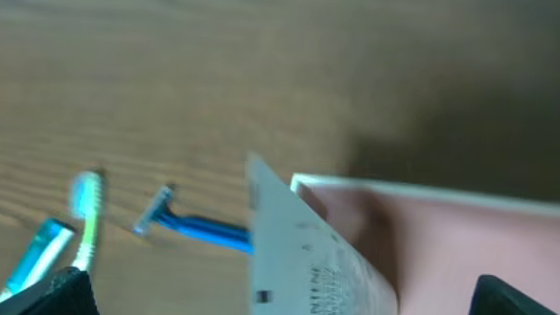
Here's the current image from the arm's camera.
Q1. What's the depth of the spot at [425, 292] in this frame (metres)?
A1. 0.297

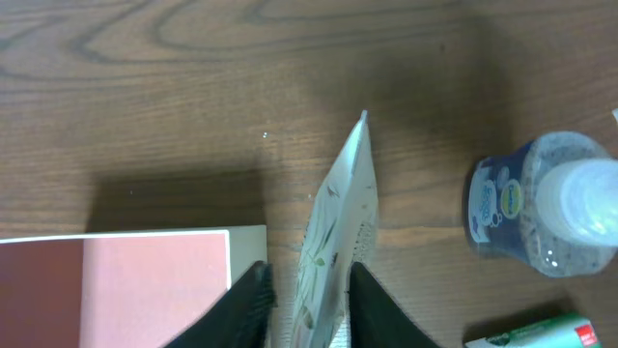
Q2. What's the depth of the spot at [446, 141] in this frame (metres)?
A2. 0.276

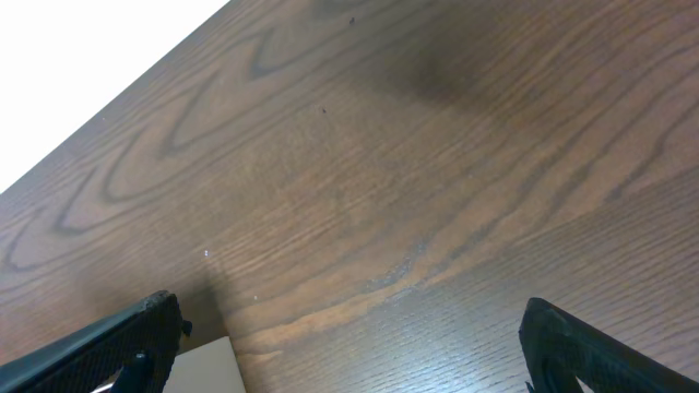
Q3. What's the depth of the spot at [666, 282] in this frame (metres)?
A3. 0.223

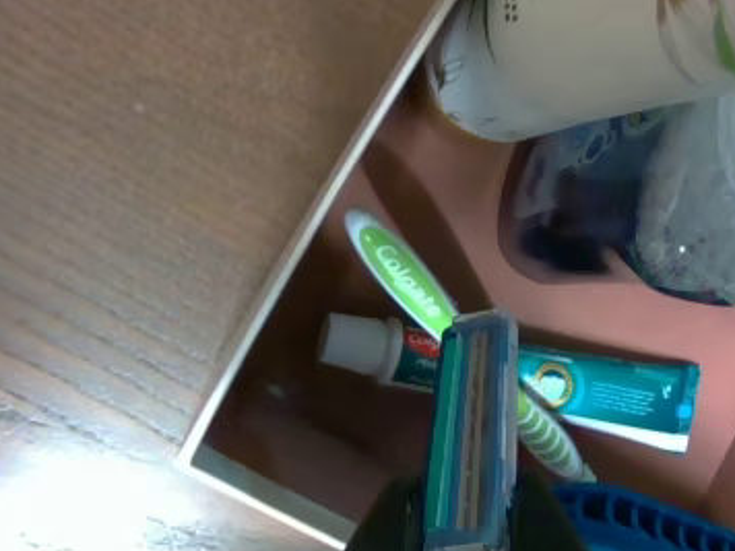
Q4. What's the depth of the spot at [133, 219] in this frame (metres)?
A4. 0.215

